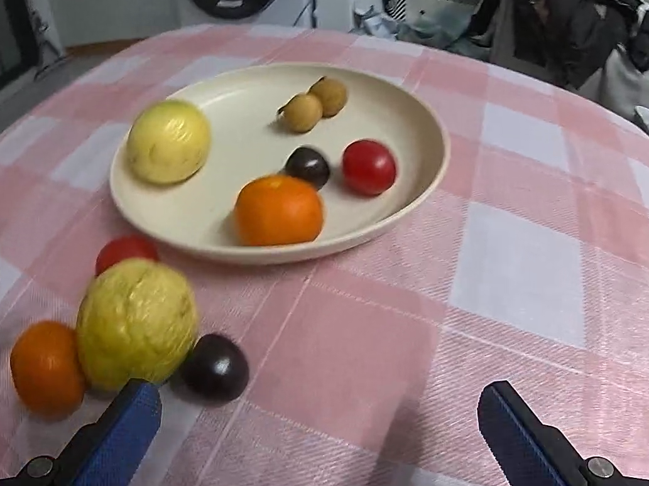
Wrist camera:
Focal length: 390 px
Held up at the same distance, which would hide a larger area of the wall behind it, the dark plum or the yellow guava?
The yellow guava.
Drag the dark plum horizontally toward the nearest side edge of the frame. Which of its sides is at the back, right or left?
Right.
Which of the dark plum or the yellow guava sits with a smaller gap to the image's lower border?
The dark plum.
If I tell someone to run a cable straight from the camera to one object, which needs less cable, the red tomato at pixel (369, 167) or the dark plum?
The dark plum.
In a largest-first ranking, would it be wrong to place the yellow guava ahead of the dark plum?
No.
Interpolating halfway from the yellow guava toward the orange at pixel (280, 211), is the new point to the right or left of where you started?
Right.
